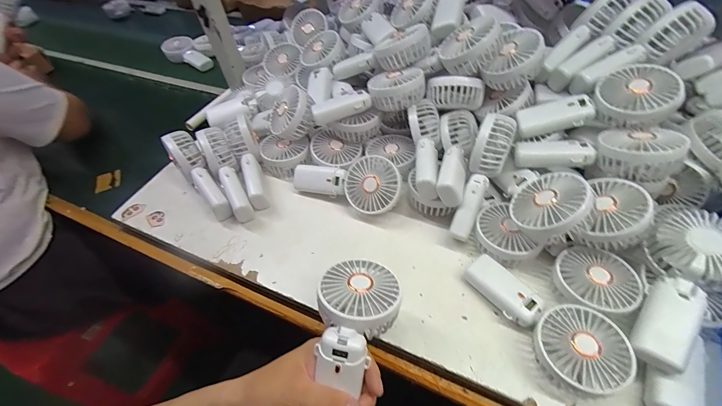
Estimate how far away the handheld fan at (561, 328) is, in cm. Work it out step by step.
Endpoints: (483, 254), (620, 391)
Real size: about 22.2 cm
Apparent size = sqrt((620 - 483)^2 + (391 - 254)^2) = 194 px
Focal length: about 320 px
Depth = focal length * real size / apparent size = 320 * 22.2 / 194 = 36.6 cm
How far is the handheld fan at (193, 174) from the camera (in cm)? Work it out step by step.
Endpoints: (172, 132), (222, 221)
Real size: about 16.5 cm
Apparent size = sqrt((222 - 172)^2 + (221 - 132)^2) = 102 px
Depth = focal length * real size / apparent size = 320 * 16.5 / 102 = 51.8 cm
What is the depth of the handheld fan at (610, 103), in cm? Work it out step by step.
Endpoints: (517, 113), (684, 100)
Real size: about 22.9 cm
Apparent size = sqrt((684 - 517)^2 + (113 - 100)^2) = 168 px
Depth = focal length * real size / apparent size = 320 * 22.9 / 168 = 43.6 cm
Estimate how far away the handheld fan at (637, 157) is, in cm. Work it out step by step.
Endpoints: (595, 157), (688, 153)
Real size: about 12.3 cm
Apparent size = sqrt((688 - 595)^2 + (157 - 153)^2) = 93 px
Depth = focal length * real size / apparent size = 320 * 12.3 / 93 = 42.3 cm
